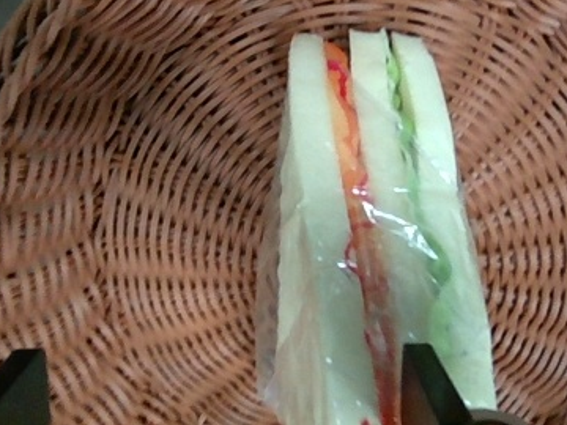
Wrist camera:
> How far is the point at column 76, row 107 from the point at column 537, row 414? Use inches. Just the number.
8.8
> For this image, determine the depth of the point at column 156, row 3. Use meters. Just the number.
0.202
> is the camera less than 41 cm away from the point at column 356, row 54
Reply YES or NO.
YES
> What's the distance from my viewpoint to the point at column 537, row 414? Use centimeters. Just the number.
26.0
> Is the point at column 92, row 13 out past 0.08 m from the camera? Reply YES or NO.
YES
